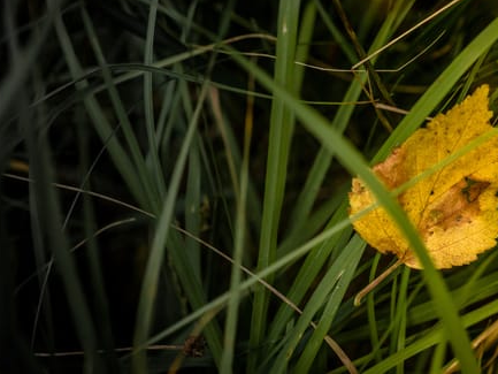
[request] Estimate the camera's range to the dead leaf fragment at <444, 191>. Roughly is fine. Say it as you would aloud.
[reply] Twenty-four centimetres
